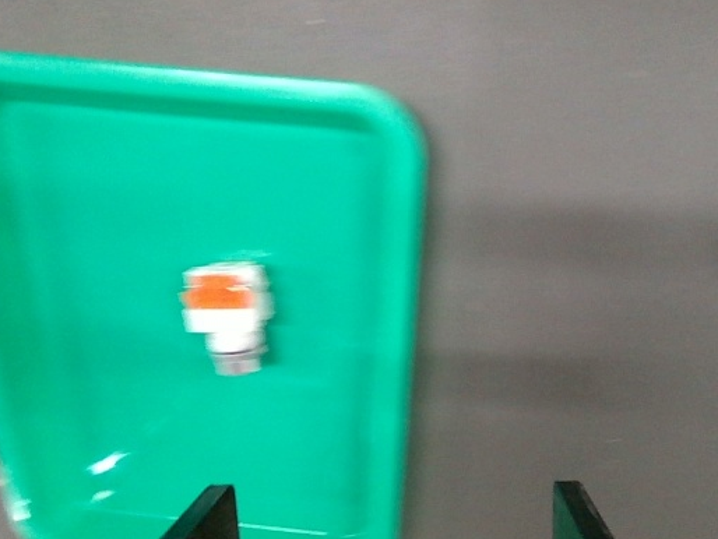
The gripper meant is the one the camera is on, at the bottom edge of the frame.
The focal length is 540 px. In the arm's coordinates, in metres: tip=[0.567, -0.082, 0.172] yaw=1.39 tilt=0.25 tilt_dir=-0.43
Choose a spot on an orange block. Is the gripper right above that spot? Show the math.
Orange block: pixel (226, 309)
Going straight down, the gripper lands at: (433, 321)
Gap right in the picture ≈ -0.114 m
Gap up in the picture ≈ 0.018 m
Picture right, in the arm's axes = (cos(yaw), sin(yaw)) = (cos(1.39), sin(1.39)) = (0.180, 0.984)
Picture up, in the arm's axes = (-sin(yaw), cos(yaw)) = (-0.984, 0.180)
Move = gap right × picture right + gap up × picture up = -0.114 × (0.180, 0.984) + 0.018 × (-0.984, 0.180) = (-0.038, -0.109) m
New position = tip + move = (0.567, -0.082) + (-0.038, -0.109) = (0.529, -0.191) m
Distance to move = √((-0.038)² + (-0.109)²) = 0.115 m
Lined up (within 0.02 m)? 0.115 ≥ 0.02, so no
